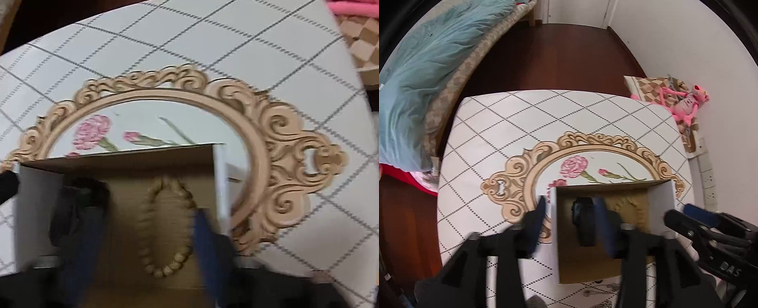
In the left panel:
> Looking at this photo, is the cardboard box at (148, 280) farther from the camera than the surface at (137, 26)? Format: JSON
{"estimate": false}
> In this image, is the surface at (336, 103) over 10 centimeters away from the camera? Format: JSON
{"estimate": true}
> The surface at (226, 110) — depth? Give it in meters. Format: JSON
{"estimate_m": 0.234}
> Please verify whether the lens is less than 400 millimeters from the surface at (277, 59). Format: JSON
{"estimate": true}
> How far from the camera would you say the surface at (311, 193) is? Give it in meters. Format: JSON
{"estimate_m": 0.205}
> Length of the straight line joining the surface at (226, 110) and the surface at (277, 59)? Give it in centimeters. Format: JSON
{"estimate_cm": 7.9}
